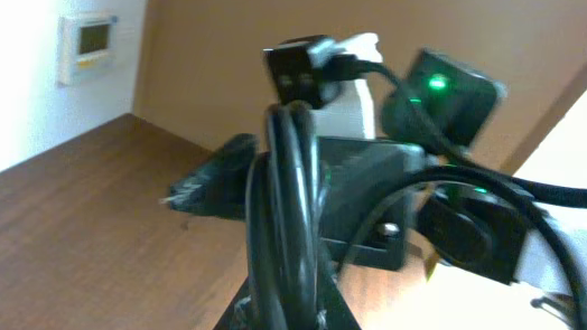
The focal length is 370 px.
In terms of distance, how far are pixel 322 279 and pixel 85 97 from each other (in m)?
0.814

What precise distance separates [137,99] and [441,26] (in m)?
0.726

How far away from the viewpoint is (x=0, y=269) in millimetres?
491

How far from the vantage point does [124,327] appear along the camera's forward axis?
0.484m

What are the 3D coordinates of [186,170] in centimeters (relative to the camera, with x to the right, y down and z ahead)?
(-23.8, 1.2, 81.3)

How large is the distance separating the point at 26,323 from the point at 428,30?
76.6 cm

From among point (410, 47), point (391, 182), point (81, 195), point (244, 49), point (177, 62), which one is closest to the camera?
point (391, 182)

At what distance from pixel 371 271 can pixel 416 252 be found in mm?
172

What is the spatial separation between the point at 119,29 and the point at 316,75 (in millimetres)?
682

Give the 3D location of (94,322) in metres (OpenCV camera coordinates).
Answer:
(-0.259, 0.205, 0.476)

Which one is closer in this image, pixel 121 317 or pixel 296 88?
pixel 296 88

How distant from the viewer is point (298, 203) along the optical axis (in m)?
0.080

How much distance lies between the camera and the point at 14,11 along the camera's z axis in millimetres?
520

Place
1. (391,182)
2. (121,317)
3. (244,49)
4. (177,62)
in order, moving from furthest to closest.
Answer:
(177,62) → (244,49) → (121,317) → (391,182)

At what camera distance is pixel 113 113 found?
87.2 centimetres

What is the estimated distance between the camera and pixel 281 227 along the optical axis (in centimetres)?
7.8

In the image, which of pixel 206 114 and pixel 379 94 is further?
pixel 206 114

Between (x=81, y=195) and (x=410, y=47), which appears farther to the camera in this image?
(x=410, y=47)

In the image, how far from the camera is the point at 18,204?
0.586m

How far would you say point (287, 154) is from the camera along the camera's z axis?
0.277 feet

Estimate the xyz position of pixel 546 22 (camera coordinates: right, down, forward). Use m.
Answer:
(0.435, -0.245, 0.611)

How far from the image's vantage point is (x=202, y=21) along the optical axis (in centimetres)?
78.7

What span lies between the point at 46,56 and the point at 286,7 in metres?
0.441
